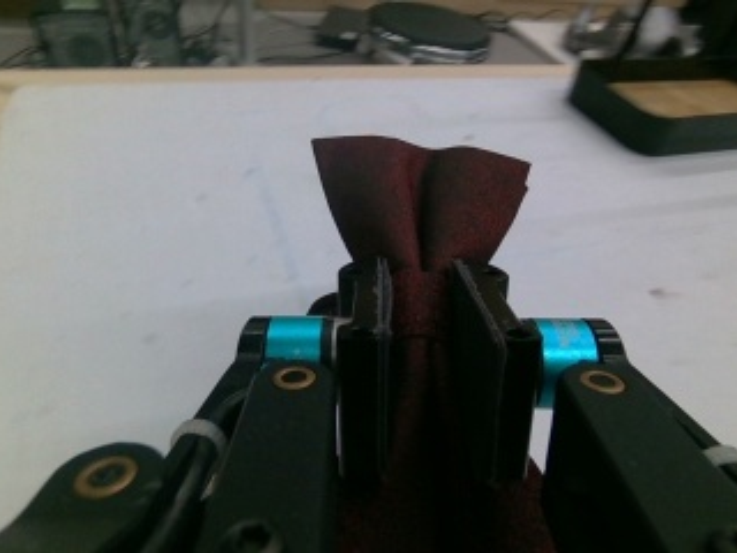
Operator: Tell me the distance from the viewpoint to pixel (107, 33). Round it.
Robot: approx. 119 cm
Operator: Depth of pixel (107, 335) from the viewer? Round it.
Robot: approx. 19 cm
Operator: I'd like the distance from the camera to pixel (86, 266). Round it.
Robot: approx. 21 cm
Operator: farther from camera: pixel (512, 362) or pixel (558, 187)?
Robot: pixel (558, 187)
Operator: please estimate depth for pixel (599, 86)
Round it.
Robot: approx. 36 cm
